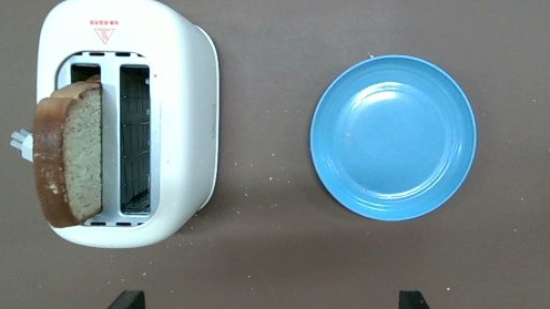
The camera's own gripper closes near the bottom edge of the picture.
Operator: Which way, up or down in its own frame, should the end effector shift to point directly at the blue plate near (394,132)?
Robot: Shift up.
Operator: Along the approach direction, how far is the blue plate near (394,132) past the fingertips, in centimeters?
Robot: Around 36.9 centimeters forward.
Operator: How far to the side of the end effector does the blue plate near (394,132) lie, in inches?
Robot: From here, 4.9 inches to the right.
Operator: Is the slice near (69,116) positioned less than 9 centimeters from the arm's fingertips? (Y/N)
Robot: N
